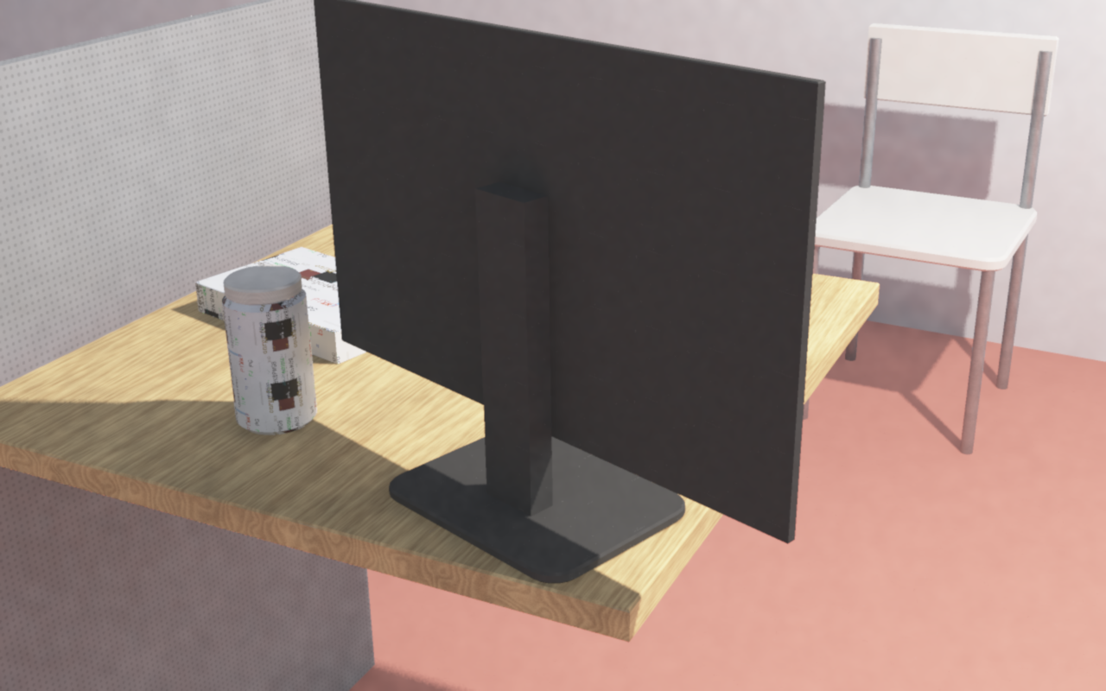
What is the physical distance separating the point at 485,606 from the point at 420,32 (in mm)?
1554

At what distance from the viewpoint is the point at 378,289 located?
121.6 centimetres

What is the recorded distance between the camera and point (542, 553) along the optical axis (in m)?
1.051

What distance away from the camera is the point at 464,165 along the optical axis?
107.6 centimetres

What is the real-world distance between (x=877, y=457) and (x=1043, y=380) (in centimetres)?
63.2

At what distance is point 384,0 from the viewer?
13.339 feet

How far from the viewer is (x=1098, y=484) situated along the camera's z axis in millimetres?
2821

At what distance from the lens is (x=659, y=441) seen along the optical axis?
39.50 inches

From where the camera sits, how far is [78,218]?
1508 millimetres

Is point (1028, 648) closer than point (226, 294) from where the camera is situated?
No

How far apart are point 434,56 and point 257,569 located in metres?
1.082

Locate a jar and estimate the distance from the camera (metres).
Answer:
(269, 349), 1.227 metres

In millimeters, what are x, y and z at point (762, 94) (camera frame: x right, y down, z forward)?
(132, -158, 842)

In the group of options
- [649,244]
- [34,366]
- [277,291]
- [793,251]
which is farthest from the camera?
[34,366]

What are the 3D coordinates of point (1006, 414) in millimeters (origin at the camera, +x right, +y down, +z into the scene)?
(1065, 161, 3134)

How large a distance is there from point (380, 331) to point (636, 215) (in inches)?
14.35

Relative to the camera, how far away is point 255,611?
194.4 centimetres

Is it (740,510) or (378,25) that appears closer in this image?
(740,510)
